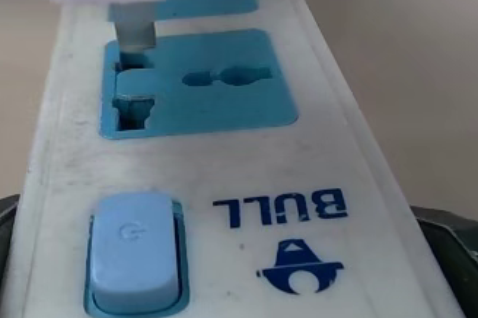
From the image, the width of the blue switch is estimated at 1.1 cm.
